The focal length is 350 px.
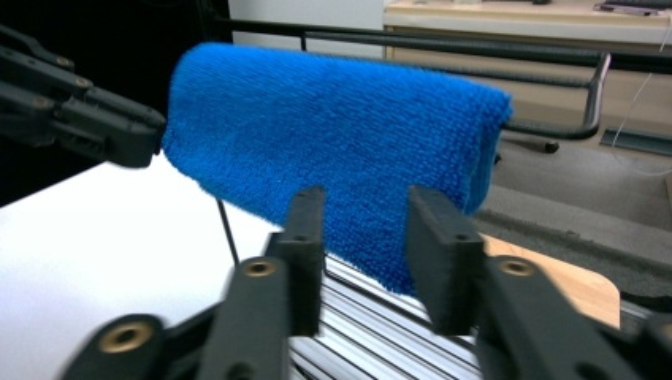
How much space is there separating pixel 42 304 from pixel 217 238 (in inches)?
7.91

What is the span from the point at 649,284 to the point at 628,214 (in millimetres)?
374

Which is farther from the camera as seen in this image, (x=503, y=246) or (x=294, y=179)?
(x=503, y=246)

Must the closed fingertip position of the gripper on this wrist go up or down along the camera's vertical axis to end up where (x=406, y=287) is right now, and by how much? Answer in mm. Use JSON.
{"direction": "down", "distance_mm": 27}

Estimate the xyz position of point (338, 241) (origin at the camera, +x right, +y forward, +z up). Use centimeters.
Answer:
(0.2, 14.2, -2.1)

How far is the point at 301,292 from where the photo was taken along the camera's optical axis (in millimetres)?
73

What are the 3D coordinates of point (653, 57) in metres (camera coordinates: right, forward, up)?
(0.668, 0.717, 0.279)

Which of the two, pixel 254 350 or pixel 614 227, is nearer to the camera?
pixel 254 350

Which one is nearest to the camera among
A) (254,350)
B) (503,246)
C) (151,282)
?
(254,350)

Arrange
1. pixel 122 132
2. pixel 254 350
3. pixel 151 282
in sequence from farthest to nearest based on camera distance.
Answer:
pixel 151 282 > pixel 122 132 > pixel 254 350

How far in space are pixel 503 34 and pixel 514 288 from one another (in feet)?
4.186

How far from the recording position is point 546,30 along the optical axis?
103.5 cm

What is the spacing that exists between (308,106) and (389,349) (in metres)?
0.273

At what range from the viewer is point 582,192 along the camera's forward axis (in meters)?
1.478

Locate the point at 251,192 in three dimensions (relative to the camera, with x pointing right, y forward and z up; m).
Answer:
(-0.039, 0.162, -0.001)

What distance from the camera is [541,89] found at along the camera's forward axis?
1.157 m

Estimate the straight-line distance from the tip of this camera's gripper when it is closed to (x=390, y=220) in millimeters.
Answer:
23

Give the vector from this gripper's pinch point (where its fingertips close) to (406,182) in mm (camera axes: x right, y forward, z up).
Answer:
(17, 15, 11)

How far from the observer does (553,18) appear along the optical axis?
1.024 metres

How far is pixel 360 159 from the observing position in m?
0.135

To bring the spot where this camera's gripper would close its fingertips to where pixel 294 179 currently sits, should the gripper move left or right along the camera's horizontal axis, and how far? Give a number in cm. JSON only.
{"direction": "left", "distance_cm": 2.7}

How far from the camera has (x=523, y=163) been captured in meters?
1.689

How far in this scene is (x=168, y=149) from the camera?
0.611ft

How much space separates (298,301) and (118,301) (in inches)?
15.99

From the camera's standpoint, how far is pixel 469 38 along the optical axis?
2.997ft

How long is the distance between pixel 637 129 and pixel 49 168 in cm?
205.8

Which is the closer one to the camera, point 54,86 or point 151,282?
point 54,86
